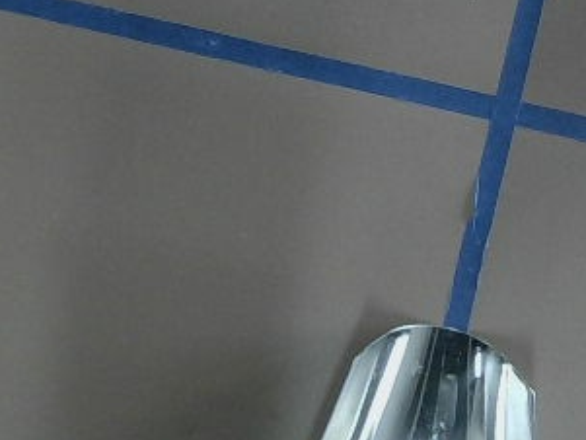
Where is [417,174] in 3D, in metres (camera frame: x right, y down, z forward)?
(0.049, -0.018, 0.352)

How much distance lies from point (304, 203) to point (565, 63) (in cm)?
11.7

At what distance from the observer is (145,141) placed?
364 mm

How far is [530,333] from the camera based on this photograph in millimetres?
351

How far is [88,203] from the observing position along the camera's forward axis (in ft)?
1.205

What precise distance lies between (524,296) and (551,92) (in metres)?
0.082

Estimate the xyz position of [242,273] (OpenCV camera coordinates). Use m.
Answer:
(-0.019, 0.021, 0.362)

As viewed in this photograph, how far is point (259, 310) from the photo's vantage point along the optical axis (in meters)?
0.362

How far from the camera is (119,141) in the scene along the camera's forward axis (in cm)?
36.5

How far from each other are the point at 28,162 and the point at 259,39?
0.335 feet

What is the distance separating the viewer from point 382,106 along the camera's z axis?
0.352 meters

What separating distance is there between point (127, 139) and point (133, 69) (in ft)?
0.090

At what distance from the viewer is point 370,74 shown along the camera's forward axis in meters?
0.352

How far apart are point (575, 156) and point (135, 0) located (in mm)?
184

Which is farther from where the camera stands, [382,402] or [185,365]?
[185,365]

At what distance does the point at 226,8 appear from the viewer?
1.171 ft

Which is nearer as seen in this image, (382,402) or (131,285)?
(382,402)

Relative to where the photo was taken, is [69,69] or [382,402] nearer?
[382,402]

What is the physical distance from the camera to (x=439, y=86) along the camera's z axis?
349 millimetres

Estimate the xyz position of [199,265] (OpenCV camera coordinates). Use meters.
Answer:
(-0.036, 0.018, 0.364)

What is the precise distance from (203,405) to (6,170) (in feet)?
0.394
